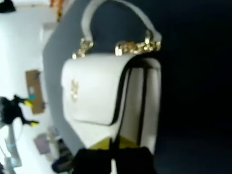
How long would a straight line from the point at column 86, row 25 to the point at column 49, row 156 be?
[A] 3.69 metres
[B] 6.02 metres
A
How long would a straight line from the point at column 15, row 48 to the point at column 29, row 71 be?
[A] 1.87 metres
[B] 0.86 metres
[C] 1.27 metres
[D] 0.58 metres
B
How long would a straight line from the point at column 37, row 34 to the point at column 50, row 128 be?
[A] 2.38 metres
[B] 1.17 metres
A
